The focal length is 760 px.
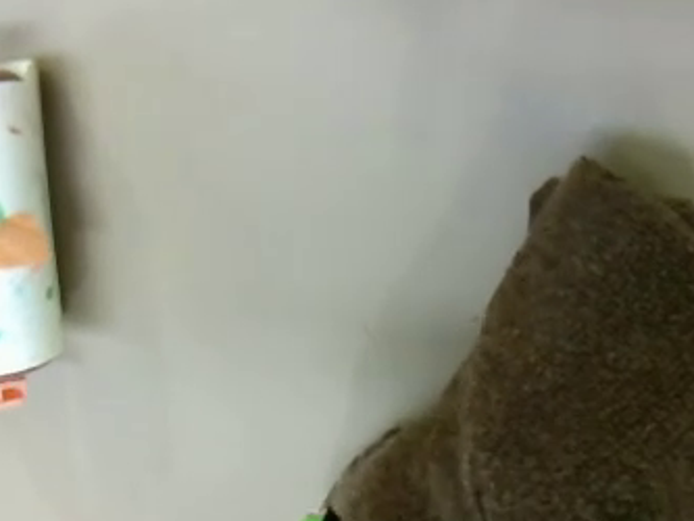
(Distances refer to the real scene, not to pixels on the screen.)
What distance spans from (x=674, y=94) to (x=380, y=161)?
90mm

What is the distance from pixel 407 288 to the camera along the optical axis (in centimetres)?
23.8

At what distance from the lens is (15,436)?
32.0 centimetres

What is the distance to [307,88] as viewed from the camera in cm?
23.5

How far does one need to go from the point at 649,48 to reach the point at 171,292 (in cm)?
18.0

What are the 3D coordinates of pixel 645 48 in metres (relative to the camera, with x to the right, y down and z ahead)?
(0.083, -0.060, 0.197)

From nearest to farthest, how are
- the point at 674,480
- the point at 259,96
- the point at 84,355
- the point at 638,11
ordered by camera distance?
1. the point at 674,480
2. the point at 638,11
3. the point at 259,96
4. the point at 84,355

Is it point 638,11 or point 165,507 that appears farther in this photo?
point 165,507

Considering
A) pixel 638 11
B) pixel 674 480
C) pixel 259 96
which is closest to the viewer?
pixel 674 480

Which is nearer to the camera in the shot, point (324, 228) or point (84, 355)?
point (324, 228)

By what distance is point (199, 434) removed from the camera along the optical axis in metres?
0.281

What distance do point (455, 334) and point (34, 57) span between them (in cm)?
18.6

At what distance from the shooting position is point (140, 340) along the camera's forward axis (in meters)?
0.280

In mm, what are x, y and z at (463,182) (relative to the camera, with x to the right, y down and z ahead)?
(35, -23, 224)

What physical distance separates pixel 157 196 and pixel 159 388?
0.244ft

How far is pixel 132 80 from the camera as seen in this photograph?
0.256m

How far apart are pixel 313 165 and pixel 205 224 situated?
0.046m

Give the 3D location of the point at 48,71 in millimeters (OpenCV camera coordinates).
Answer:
(-111, -73, 267)

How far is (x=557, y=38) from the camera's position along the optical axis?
20.5 centimetres

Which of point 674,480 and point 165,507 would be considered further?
point 165,507

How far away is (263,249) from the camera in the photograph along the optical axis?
0.253 m

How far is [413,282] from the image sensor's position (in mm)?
237

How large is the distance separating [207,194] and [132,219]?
34 millimetres
